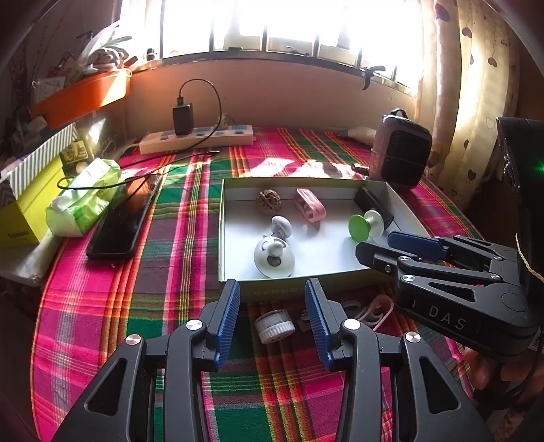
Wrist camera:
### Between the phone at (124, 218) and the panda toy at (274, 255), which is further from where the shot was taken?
The phone.

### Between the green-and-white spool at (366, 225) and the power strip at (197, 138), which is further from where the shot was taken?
The power strip.

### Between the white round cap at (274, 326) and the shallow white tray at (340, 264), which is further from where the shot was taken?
The shallow white tray.

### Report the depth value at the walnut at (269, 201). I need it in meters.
0.237 meters.

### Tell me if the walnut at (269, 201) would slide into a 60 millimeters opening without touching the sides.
Yep.

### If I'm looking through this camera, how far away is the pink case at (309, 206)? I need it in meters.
0.238 meters.

